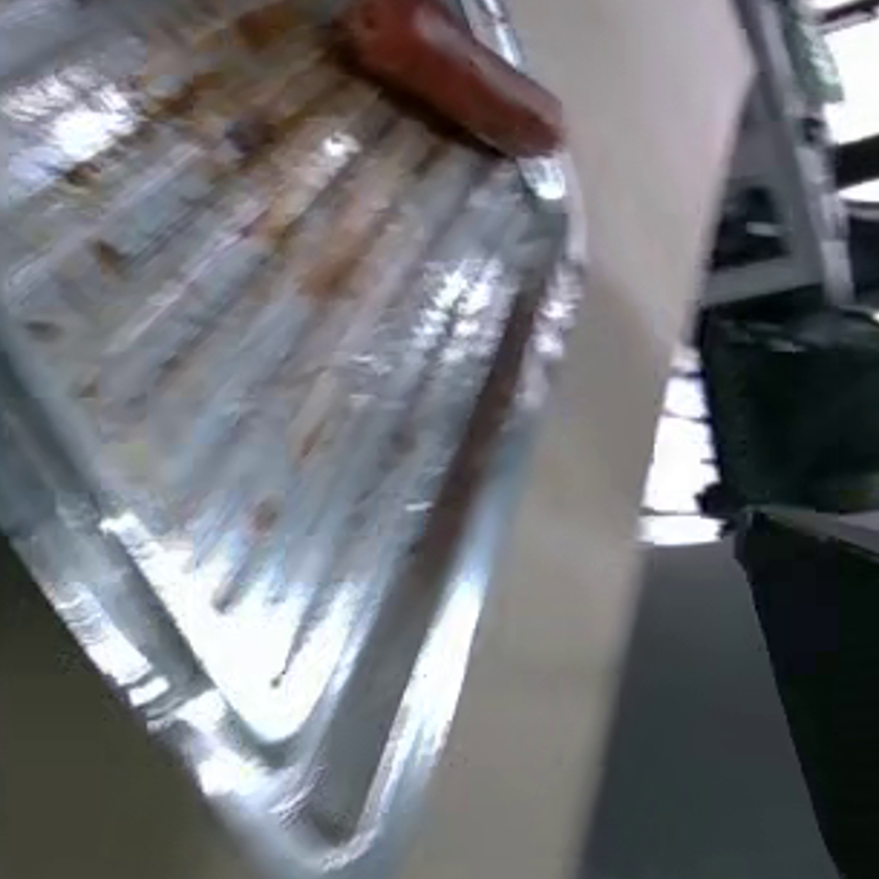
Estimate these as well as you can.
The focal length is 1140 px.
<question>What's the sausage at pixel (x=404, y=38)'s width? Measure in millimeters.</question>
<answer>14 millimeters</answer>
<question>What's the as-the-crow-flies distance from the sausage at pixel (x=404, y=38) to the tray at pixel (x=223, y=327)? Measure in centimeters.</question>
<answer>7 centimeters</answer>
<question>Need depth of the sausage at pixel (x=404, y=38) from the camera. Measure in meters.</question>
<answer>0.19 meters</answer>
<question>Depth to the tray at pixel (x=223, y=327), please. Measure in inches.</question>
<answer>6 inches</answer>
